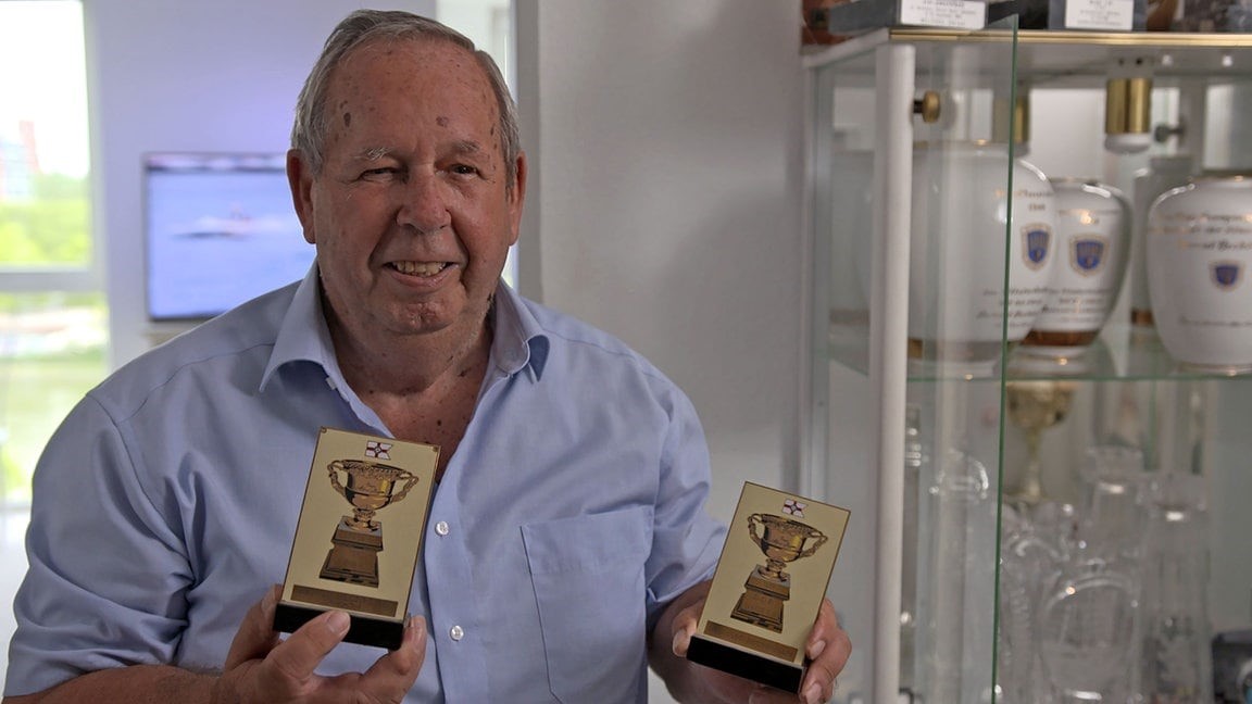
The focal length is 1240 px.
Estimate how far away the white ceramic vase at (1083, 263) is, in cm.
155.9
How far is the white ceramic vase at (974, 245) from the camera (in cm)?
141.8
